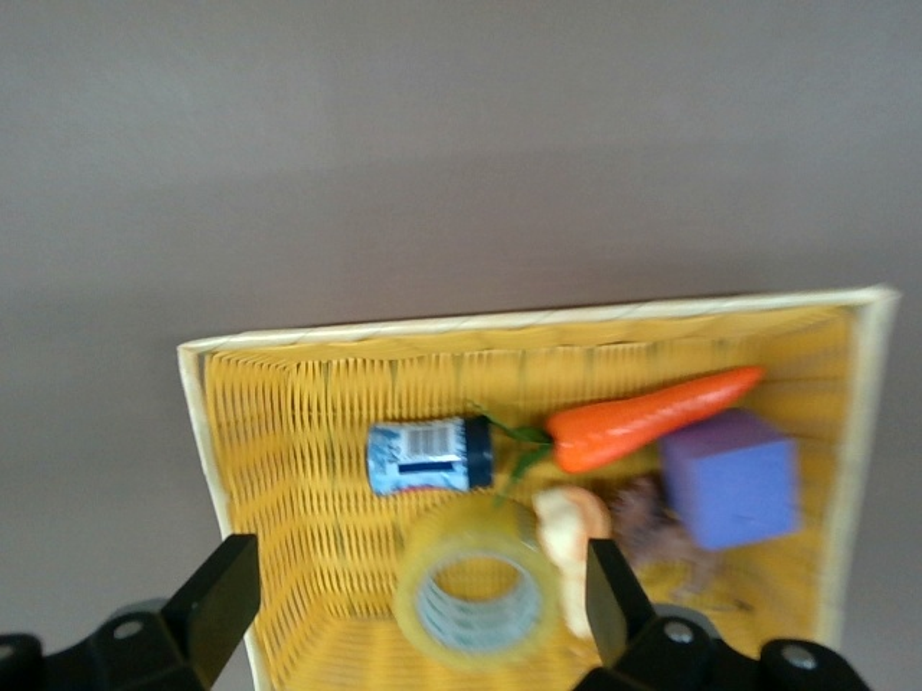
Operator: So in this frame, is the tape off to the left or the right of the gripper?
Robot: Right
Operator: Horizontal direction for moving the tape to the cube seen at (728, 464)? (left/right)
Robot: Right
Operator: To reach the tape, which vertical direction in the picture must the cube seen at (728, 464) travel?
Robot: Down
